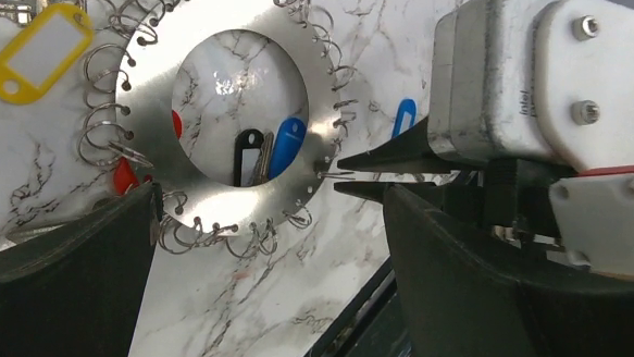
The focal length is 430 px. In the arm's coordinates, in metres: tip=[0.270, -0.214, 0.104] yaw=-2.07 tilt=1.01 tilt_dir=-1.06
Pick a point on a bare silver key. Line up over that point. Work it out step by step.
Bare silver key: at (21, 9)
Where the gripper would land: (168, 167)
Error right in the image ≈ -0.060 m
Error up in the image ≈ 0.070 m
Image right, in the arm's axes = (cos(yaw), sin(yaw)) = (cos(-2.07), sin(-2.07)) = (-0.479, -0.878)
Image up, in the arm's axes = (-sin(yaw), cos(yaw)) = (0.878, -0.479)
Move = error right * image right + error up * image up = -0.060 * (-0.479, -0.878) + 0.070 * (0.878, -0.479) = (0.090, 0.019) m
Goal = tip + move = (0.270, -0.214) + (0.090, 0.019) = (0.360, -0.195) m
Length of the move = sqrt(0.090^2 + 0.019^2) = 0.092 m
Lined up already (within 0.02 m)? 0.092 >= 0.02, so no
